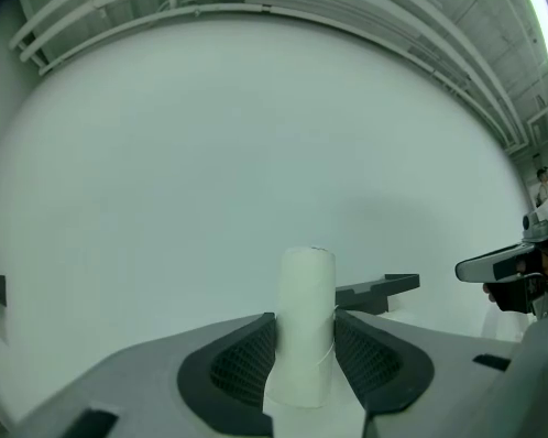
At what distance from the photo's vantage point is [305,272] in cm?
10.0

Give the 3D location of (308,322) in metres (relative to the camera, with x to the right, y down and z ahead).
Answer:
(0.020, 0.064, 0.089)

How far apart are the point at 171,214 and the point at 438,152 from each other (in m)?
0.90

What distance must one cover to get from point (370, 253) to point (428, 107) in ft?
3.15

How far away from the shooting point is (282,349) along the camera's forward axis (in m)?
0.09

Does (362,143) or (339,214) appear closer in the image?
(339,214)

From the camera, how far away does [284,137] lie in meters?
0.36

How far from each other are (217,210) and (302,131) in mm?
263

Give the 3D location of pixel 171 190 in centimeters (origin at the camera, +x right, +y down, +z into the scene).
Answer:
(-19.4, -5.4, 29.4)

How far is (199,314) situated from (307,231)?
9.12 inches

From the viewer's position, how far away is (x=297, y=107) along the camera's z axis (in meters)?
0.40

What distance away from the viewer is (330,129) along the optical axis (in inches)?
15.08

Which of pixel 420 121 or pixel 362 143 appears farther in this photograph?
pixel 420 121

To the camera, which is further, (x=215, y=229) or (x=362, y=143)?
(x=362, y=143)

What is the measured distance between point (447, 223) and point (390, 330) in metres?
0.57

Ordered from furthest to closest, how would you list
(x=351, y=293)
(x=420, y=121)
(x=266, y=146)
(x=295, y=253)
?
(x=420, y=121), (x=266, y=146), (x=351, y=293), (x=295, y=253)

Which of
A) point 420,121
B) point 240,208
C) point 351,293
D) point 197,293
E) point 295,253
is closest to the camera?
point 295,253

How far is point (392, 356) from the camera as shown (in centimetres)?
4.1

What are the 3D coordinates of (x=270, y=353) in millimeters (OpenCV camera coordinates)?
(-5, 83, 85)

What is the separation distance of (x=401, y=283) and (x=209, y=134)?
0.46m

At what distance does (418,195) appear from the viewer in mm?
362

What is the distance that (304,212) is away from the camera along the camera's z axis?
0.30m

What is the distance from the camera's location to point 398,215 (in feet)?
1.09
